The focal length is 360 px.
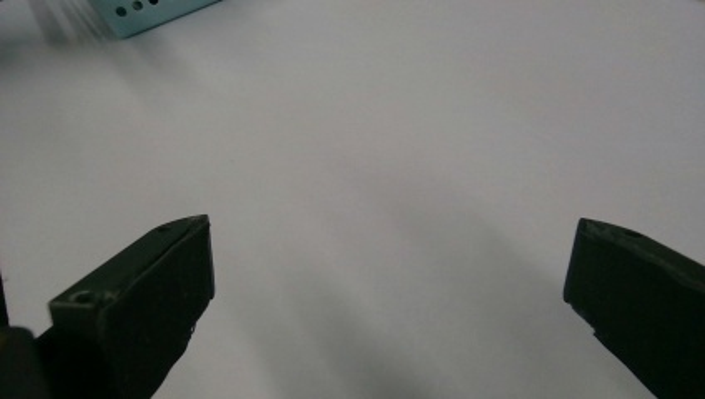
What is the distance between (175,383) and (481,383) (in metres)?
0.124

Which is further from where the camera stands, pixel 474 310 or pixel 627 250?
pixel 474 310

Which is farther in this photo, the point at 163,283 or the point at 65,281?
the point at 65,281

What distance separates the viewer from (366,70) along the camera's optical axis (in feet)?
0.889

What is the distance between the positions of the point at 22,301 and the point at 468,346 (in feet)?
0.707

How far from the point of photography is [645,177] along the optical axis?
0.617 ft

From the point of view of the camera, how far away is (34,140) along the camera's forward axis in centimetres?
26.1

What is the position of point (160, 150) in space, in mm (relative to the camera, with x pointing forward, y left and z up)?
(240, 128, 33)

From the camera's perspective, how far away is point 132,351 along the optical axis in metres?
0.061

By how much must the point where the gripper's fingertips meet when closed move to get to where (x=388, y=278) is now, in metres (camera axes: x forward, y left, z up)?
(0.056, -0.008, -0.030)

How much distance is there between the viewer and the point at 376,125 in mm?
233

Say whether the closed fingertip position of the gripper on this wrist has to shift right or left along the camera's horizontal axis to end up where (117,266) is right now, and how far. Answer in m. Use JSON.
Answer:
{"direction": "left", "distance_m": 0.052}

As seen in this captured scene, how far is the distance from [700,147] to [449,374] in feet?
0.621

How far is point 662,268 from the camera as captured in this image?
0.065 m

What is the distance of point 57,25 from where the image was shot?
37.7 cm

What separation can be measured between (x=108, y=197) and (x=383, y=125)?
0.175 m

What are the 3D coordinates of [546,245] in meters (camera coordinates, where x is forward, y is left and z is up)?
(0.170, -0.092, -0.022)

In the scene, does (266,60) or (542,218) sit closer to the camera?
(542,218)

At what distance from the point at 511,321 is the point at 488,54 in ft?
0.664

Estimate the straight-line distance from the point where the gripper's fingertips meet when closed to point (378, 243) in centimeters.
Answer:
7.0

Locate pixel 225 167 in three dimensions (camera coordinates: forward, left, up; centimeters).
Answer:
(22.4, 7.9, 2.0)

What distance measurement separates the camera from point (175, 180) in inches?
8.71

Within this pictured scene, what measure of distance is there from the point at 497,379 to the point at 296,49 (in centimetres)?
27.4

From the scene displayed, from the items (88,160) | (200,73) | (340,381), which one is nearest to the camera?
(340,381)

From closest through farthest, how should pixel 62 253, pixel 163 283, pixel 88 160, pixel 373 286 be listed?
pixel 163 283 < pixel 373 286 < pixel 62 253 < pixel 88 160

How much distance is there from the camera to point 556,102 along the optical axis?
230 millimetres

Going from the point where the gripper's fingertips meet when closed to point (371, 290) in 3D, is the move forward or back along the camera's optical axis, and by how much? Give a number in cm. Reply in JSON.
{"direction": "forward", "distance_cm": 5.4}
